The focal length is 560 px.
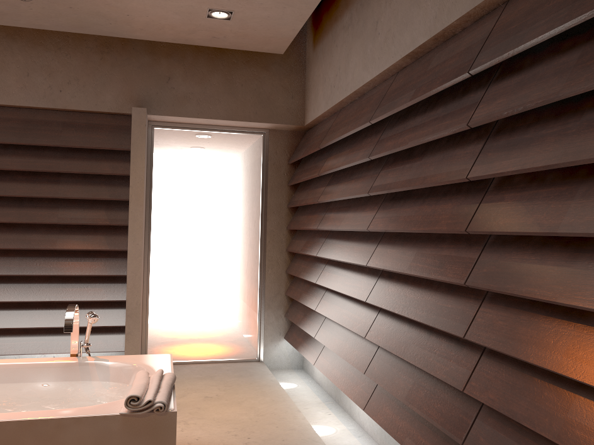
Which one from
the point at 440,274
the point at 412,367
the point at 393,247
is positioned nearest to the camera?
the point at 440,274

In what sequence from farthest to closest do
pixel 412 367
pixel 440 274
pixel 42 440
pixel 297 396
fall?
pixel 297 396 > pixel 412 367 > pixel 440 274 > pixel 42 440

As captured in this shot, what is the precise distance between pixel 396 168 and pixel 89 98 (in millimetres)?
2631

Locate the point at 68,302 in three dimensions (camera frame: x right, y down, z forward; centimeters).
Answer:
(-170, 60, 421)

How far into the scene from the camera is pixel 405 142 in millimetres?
2507

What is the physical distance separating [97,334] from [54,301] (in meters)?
0.40

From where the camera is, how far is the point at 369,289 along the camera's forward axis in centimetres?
297

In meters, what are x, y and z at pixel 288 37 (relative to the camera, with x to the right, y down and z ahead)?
(-0.06, -1.31, 3.95)

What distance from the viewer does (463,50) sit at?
2.18 meters

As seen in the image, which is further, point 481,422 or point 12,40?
point 12,40

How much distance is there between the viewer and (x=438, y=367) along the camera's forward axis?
86.0 inches

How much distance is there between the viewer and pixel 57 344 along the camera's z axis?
4.13m

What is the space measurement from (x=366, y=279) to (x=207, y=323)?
80.8 inches

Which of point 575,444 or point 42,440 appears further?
point 42,440

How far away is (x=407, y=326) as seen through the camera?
2586 millimetres

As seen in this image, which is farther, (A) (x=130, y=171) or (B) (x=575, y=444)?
(A) (x=130, y=171)

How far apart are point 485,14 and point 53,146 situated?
3.19 meters

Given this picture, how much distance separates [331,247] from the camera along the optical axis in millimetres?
3673

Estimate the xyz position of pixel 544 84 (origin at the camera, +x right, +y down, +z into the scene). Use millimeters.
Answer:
(730, -409, 1631)

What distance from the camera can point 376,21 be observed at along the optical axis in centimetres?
310

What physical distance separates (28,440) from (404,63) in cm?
232

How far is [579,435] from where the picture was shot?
145 centimetres

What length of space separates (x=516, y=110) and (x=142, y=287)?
3.46 meters
